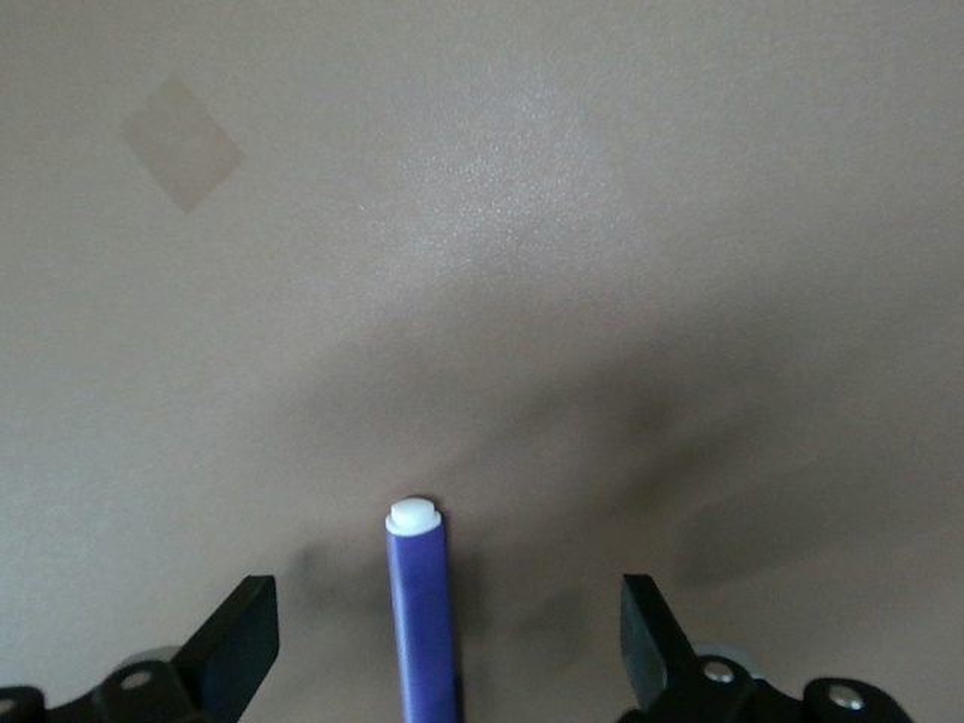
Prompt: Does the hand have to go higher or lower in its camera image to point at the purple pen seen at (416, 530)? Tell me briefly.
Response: I'd say up.

